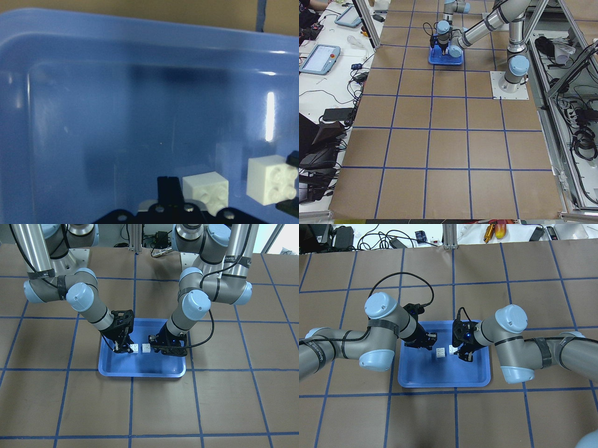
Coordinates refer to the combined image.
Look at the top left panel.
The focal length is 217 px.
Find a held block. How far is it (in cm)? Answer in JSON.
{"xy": [270, 179], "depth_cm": 17.8}
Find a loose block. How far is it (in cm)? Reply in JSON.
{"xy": [206, 186], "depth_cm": 16.8}
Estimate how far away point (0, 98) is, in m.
0.116
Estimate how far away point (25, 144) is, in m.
0.143
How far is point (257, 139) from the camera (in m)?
0.202
